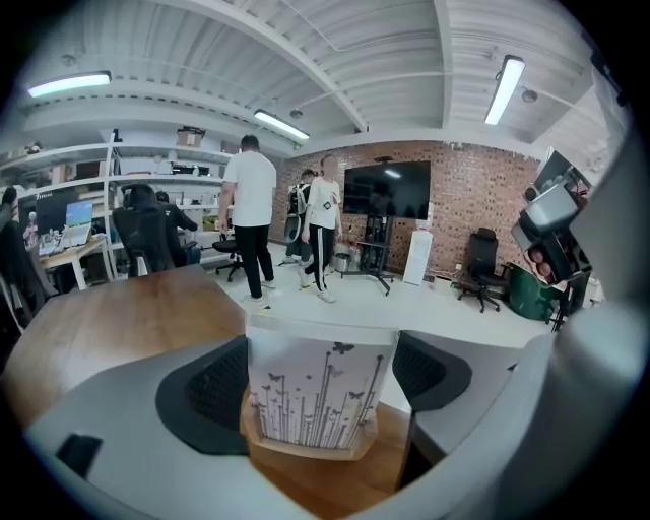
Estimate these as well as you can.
Which of the spot at column 215, row 184 and the spot at column 280, row 232 is at the greater distance from the camera?
=> spot at column 280, row 232
For this photo, is the spot at column 296, row 275 or the spot at column 249, row 141 closer to the camera?
=> spot at column 249, row 141
From the camera, how far is the spot at column 313, row 151, in m? Number only.
=> 3.32
How far back from the lens is the spot at column 377, row 303, in m? Number only.
=> 1.71
Distance between the spot at column 313, row 151 and the spot at column 296, row 275 please
(Unit: m) Number only.
=> 3.03
Does the spot at column 213, row 267 fall at a range of less than 4.5 metres from the camera? Yes or no?
=> yes
